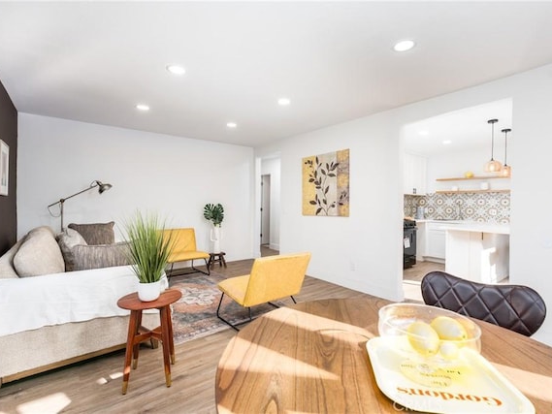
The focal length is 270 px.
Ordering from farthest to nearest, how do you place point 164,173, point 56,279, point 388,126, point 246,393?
point 164,173, point 388,126, point 56,279, point 246,393

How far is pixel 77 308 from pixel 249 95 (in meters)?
2.57

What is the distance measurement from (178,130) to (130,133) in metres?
0.81

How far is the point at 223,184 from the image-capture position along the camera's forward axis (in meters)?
5.71

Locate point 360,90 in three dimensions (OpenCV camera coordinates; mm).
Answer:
(920, -1265, 2925)

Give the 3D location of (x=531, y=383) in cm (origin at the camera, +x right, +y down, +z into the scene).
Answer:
(71, 49, 74)

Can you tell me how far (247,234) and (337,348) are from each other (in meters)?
5.20

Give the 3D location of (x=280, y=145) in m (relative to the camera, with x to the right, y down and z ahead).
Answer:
(0.10, -1.20, 5.33)

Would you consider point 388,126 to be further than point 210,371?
Yes

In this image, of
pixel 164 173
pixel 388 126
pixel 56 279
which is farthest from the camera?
pixel 164 173

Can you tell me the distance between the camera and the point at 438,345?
2.47ft

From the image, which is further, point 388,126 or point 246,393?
point 388,126

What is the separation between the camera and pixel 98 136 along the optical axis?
438 cm

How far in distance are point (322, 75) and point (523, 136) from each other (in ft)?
6.39

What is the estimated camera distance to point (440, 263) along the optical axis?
5.60m

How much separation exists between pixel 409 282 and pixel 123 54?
15.2 feet

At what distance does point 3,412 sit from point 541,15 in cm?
417

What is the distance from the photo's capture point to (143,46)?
2.13m

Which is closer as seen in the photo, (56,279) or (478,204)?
(56,279)

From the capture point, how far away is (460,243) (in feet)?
12.6

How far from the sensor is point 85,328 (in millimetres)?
2075

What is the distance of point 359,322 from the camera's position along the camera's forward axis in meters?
1.13

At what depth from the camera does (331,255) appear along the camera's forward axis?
14.3 ft
